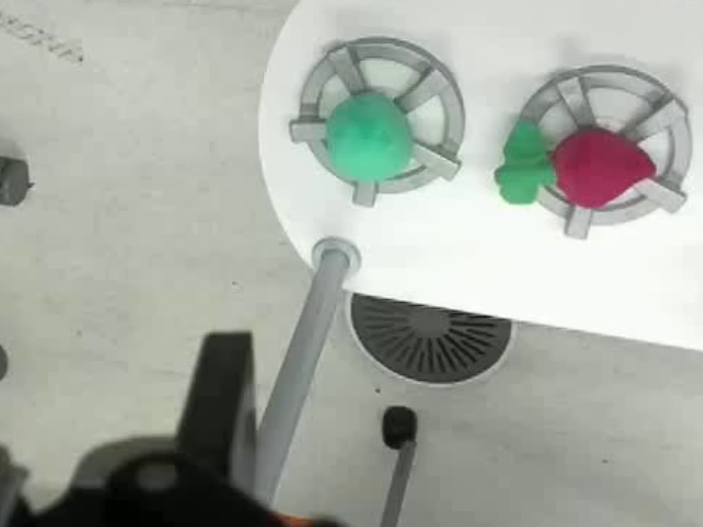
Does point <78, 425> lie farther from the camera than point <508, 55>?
Yep
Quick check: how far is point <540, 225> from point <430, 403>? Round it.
78 centimeters
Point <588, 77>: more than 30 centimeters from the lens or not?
Yep
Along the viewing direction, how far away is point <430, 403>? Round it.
160 centimeters
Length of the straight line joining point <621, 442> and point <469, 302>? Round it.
74 centimeters
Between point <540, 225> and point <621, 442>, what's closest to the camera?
Point <540, 225>
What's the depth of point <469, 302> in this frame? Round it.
92 centimeters
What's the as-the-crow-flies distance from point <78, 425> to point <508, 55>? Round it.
125 centimeters
